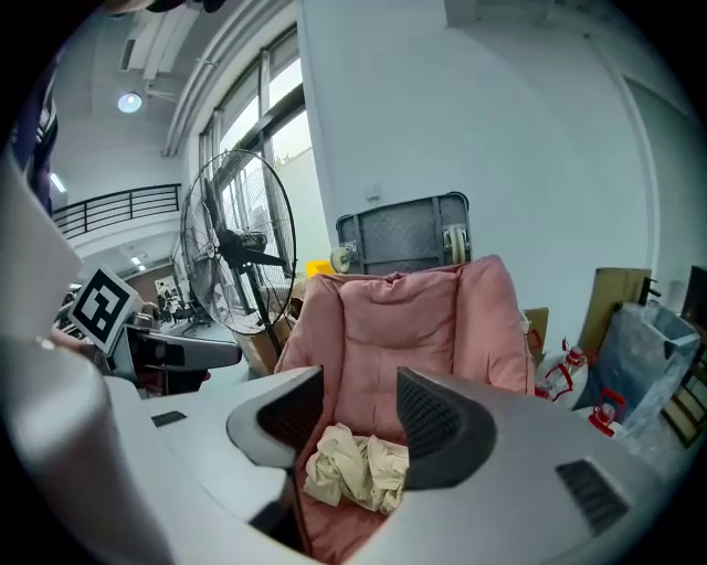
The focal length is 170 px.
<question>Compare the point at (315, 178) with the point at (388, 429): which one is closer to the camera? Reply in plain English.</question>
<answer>Of the point at (315, 178) and the point at (388, 429), the lower depth value goes to the point at (388, 429).</answer>
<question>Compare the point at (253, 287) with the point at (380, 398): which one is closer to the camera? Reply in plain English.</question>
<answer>Of the point at (253, 287) and the point at (380, 398), the lower depth value goes to the point at (380, 398).</answer>
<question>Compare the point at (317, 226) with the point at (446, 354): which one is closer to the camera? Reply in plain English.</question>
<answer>Of the point at (317, 226) and the point at (446, 354), the lower depth value goes to the point at (446, 354).</answer>
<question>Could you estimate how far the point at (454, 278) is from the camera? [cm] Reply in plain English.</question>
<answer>The point at (454, 278) has a depth from the camera of 44 cm.</answer>
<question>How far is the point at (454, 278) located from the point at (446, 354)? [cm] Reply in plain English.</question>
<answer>Between the point at (454, 278) and the point at (446, 354), the distance is 21 cm.</answer>
